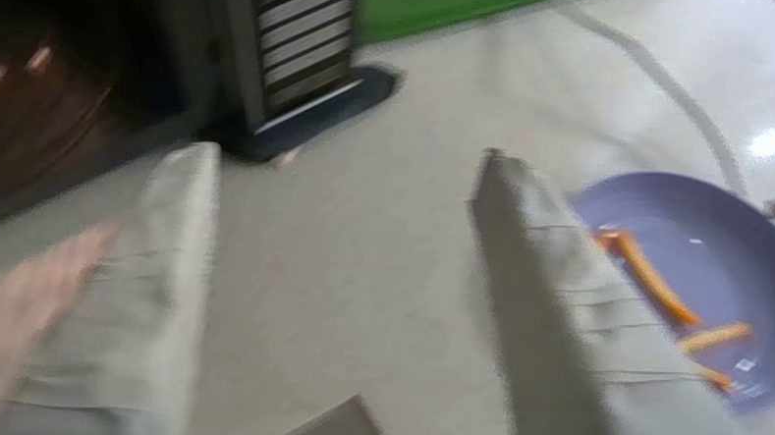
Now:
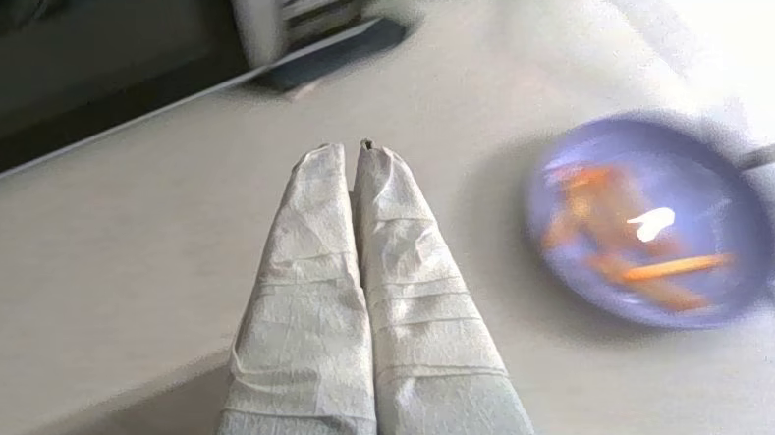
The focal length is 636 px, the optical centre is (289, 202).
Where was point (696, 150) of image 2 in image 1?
[713, 206]
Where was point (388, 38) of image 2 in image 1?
[376, 94]
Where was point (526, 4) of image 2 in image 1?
[518, 44]
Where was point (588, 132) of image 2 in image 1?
[602, 187]
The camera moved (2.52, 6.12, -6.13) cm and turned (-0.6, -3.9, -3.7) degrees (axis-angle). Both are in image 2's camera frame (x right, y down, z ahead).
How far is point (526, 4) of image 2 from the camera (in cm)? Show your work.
Same point in image 1: (518, 44)
Lens distortion: small
Corrected for the turn = (518, 44) rotated by (0.6, 3.9, 3.7) degrees = (579, 49)
Parallax in x = 579 - 526 = 53 px
Pixels from centre = 579 - 289 = 290 px
Depth = (focal length · move right - pixels from centre · move ahead) / parallax = (636 · 2.52 - 290 · (-6.13)) / 53 = (1602.72 - (-1777.7)) / 53 = 3380.42 / 53 = 63.8 cm
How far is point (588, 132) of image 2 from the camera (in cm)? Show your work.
Same point in image 1: (602, 187)
Lens distortion: small
Corrected for the turn = (602, 187) rotated by (0.6, 3.9, 3.7) degrees = (658, 202)
Parallax in x = 658 - 588 = 70 px
Pixels from centre = 658 - 289 = 369 px
Depth = (focal length · move right - pixels from centre · move ahead) / parallax = (636 · 2.52 - 369 · (-6.13)) / 70 = (1602.72 - (-2261.97)) / 70 = 3864.69 / 70 = 55.2 cm
